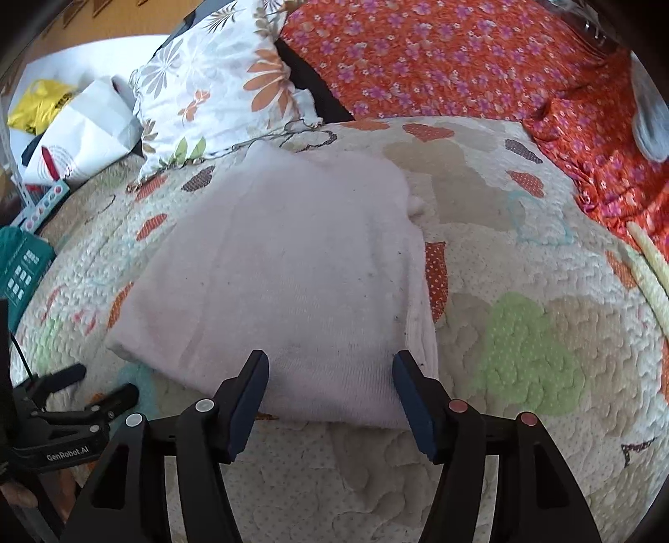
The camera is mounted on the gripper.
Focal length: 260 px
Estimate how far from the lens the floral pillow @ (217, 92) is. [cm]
Approx. 35.7 cm
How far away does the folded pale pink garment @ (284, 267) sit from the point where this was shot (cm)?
Approx. 15.7 cm
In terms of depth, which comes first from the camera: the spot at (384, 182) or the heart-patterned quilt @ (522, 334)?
The heart-patterned quilt @ (522, 334)
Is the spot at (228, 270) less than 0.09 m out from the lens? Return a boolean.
False
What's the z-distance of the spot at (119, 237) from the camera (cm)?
Approx. 33.0 cm
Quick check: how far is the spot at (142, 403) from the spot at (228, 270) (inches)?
Approx. 4.9 in
